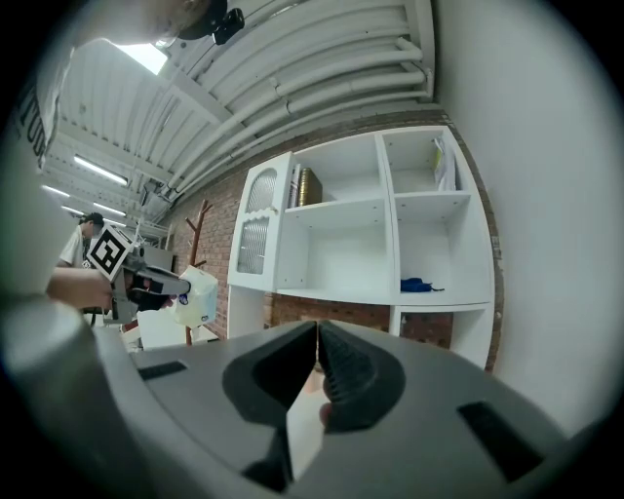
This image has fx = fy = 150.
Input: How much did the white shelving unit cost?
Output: I can't tell its price from the photo.
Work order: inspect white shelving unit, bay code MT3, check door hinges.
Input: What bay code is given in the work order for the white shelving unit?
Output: MT3
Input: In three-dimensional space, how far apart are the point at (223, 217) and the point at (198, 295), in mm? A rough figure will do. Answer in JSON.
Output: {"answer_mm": 1389}
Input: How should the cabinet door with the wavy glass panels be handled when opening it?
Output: Gently, by its handle or edge
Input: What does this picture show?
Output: A fisheye view past a dark gripper shows a white shelving unit with a few items on it against a brick wall, with a person and another gripper device bearing a square black-and-white marker on the left.
